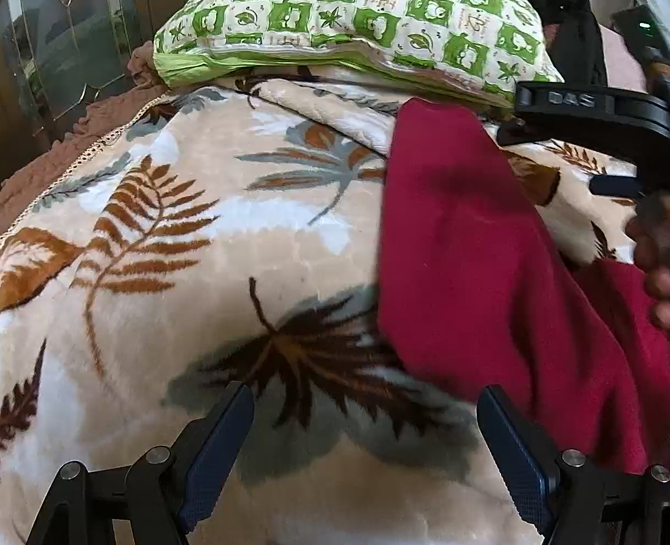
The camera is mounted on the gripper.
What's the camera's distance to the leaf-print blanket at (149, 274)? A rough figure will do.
Roughly 18 cm
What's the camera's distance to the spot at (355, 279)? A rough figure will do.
Roughly 20 cm
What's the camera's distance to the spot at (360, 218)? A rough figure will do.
Roughly 23 cm
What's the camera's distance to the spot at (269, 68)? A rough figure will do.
Roughly 36 cm
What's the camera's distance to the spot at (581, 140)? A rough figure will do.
Roughly 13 cm
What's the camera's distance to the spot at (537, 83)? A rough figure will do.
Roughly 13 cm
